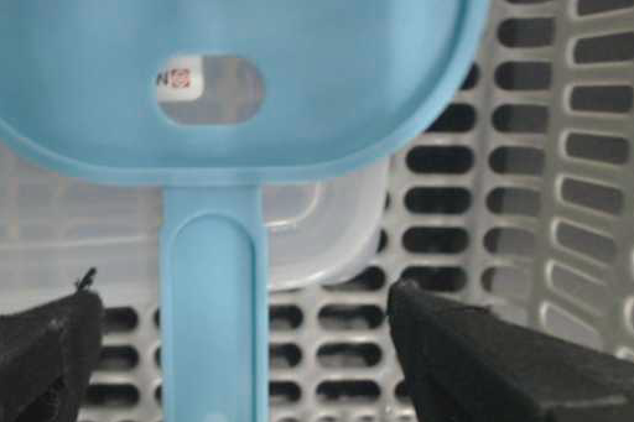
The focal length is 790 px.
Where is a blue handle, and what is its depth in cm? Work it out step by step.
Position in the image: (208, 349)
Edges: (161, 355), (267, 353)
Apparent size = sqrt((267 - 161)^2 + (355 - 353)^2) = 106 px
Actual size: about 2.6 cm
Distance from the camera = focal length * actual size / apparent size = 790 * 2.6 / 106 = 19.4 cm
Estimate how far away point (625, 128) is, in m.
0.226
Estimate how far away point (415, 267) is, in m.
0.283
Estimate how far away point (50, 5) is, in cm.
17.4
